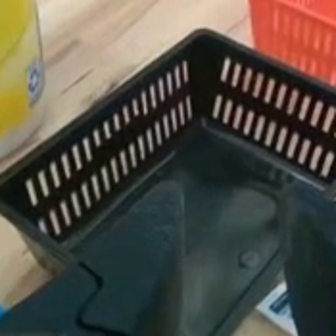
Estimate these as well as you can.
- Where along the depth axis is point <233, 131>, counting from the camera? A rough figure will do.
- 36 centimeters
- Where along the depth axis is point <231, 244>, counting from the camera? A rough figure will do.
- 31 centimeters
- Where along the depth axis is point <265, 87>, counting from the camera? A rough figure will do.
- 33 centimeters
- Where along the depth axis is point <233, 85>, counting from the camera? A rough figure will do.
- 34 centimeters
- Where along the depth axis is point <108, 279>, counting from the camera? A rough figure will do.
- 7 centimeters
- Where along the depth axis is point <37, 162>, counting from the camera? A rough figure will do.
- 28 centimeters
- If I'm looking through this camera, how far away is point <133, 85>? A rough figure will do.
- 31 centimeters
